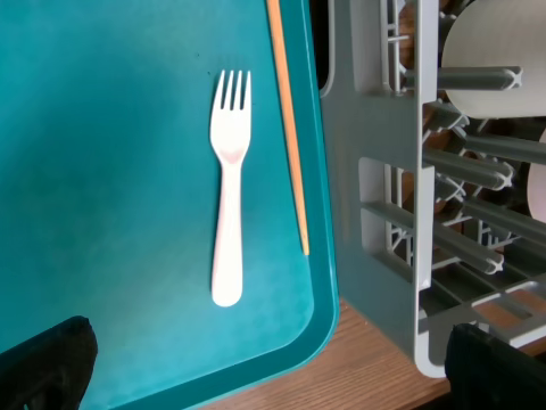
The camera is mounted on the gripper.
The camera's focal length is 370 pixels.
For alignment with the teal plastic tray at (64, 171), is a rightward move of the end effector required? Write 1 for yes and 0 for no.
0

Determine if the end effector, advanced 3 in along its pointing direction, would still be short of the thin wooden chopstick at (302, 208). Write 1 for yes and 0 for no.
1

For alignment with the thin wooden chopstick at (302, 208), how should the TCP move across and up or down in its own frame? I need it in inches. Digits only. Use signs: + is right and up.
(0.9, -1.8)

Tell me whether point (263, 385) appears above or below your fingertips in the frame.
below

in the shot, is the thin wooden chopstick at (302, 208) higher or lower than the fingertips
higher

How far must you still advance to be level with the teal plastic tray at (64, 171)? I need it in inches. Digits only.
5.1

